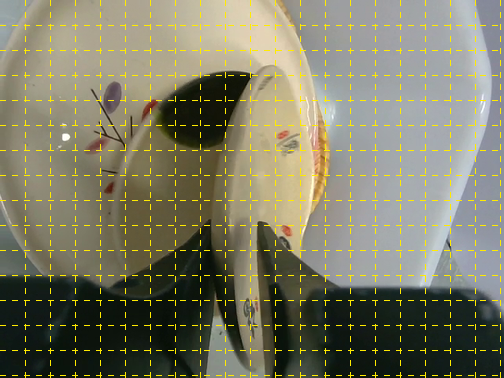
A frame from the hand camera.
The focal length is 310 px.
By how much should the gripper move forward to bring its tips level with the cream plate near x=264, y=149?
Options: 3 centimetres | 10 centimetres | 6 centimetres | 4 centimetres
4 centimetres

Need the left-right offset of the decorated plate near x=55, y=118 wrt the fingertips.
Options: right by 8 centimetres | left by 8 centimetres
left by 8 centimetres

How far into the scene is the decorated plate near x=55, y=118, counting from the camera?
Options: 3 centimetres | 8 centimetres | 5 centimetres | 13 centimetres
13 centimetres

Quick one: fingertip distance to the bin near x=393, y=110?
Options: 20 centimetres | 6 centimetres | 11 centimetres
20 centimetres

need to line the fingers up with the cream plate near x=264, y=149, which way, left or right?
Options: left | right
right

